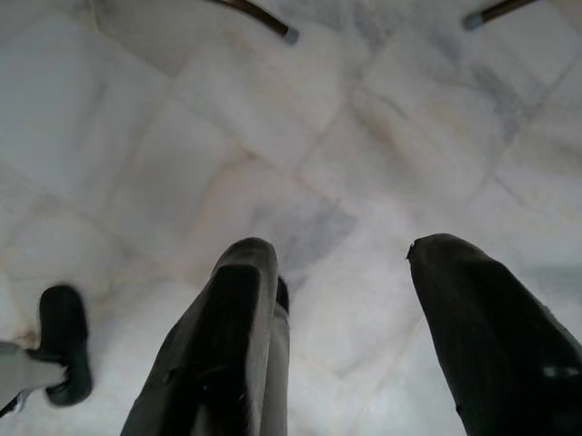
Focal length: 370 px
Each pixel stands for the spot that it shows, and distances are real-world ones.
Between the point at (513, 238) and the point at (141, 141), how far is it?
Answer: 67.6 cm
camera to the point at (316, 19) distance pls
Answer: 65.3 cm
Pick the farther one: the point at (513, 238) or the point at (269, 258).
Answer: the point at (513, 238)
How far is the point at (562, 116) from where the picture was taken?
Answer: 65.4 cm
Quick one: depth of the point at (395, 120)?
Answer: 65.2 cm
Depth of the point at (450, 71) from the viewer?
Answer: 65.5 cm
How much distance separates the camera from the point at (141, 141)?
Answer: 64.2 cm
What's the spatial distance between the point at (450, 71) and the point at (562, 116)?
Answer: 21.5 cm
